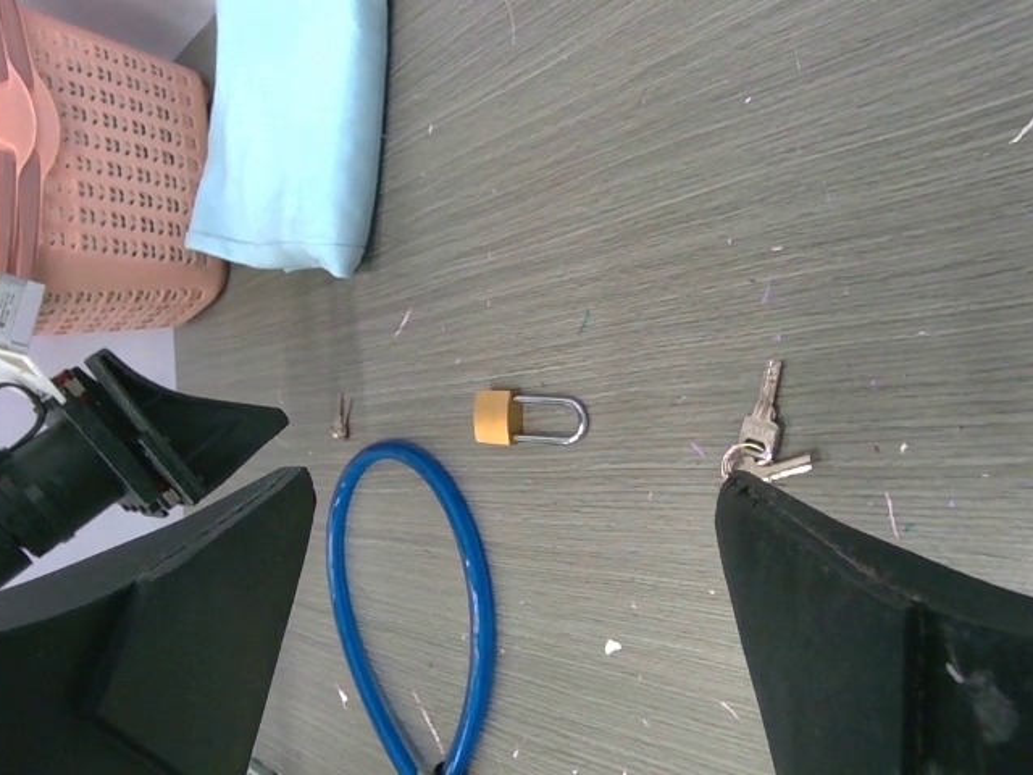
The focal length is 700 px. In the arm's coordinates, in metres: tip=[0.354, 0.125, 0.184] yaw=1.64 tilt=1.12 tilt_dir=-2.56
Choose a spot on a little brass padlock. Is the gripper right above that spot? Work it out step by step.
Little brass padlock: pixel (494, 402)
Going straight down, the gripper lands at: (825, 451)
Error right in the image: about -0.174 m
Error up in the image: about 0.022 m
Image right, in the arm's axes = (cos(yaw), sin(yaw)) = (cos(1.64), sin(1.64)) = (-0.069, 0.998)
Image up, in the arm's axes = (-sin(yaw), cos(yaw)) = (-0.998, -0.069)
Move = error right * image right + error up * image up = -0.174 * (-0.069, 0.998) + 0.022 * (-0.998, -0.069) = (-0.010, -0.175) m
New position = tip + move = (0.354, 0.125) + (-0.010, -0.175) = (0.344, -0.050) m
Distance to move = sqrt((-0.010)^2 + (-0.175)^2) = 0.175 m
Lined up (within 0.02 m)? 0.175 >= 0.02, so no
